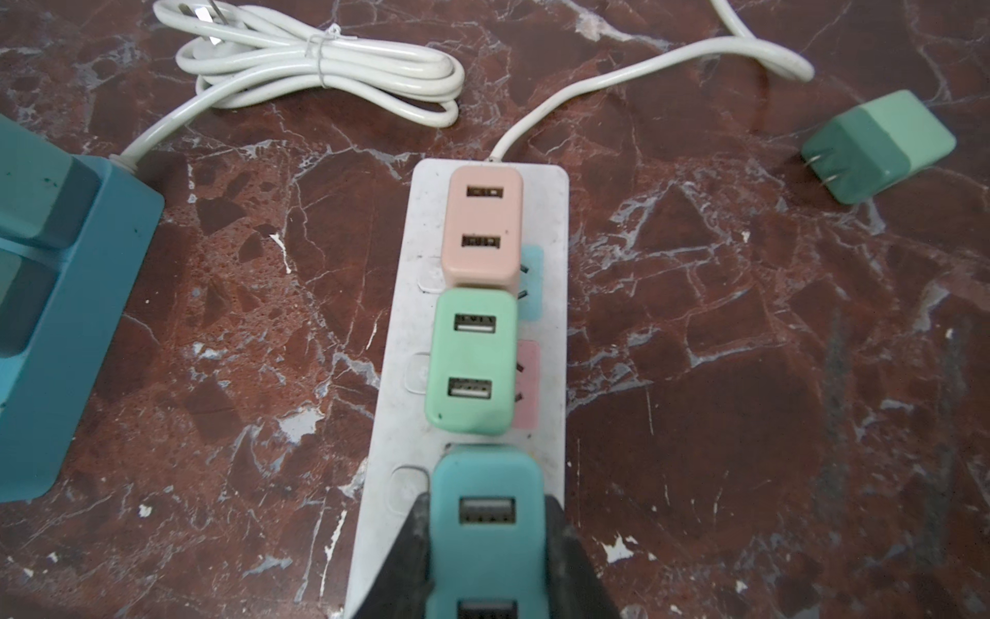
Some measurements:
Q: If you ran a tape measure from the lens to each object, which of the loose green plug @ 880,145 or the pink plug @ 485,225 would give the smaller reading?
A) the pink plug
B) the loose green plug
A: A) the pink plug
Q: Sweeping your eyes across the image from left to right, which do you reach first, the loose green plug @ 880,145 or the pink plug @ 485,225?
A) the pink plug
B) the loose green plug
A: A) the pink plug
Q: Rotate this picture by 180°. Which side is the loose green plug @ 880,145 on relative to the pink plug @ 485,225, right or left?
A) right
B) left
A: B) left
